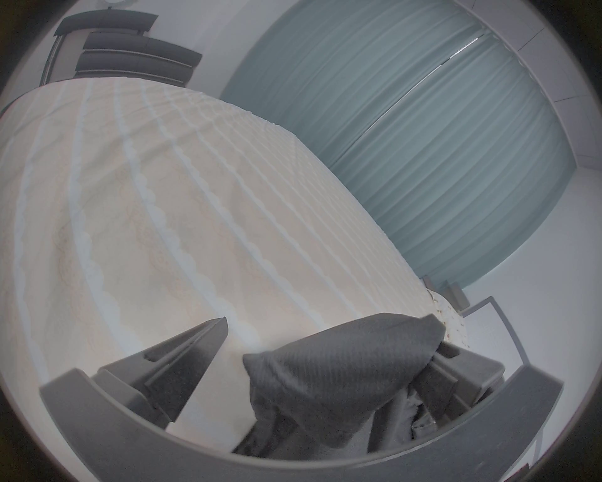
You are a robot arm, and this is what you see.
How far would I have to move to get from point (314,288) to point (214,198) in a straight line (inches)? Just the number. Answer: 7.3
Give an estimate of the distance between point (231,260) and point (423,288). In inches, please. Just the number. Answer: 46.7
Say how far point (331,211) is from point (168,279). In inches, please. Just the number. Answer: 17.7
Of point (168,279) and point (314,288), is the latter farther from the camera? Answer: yes
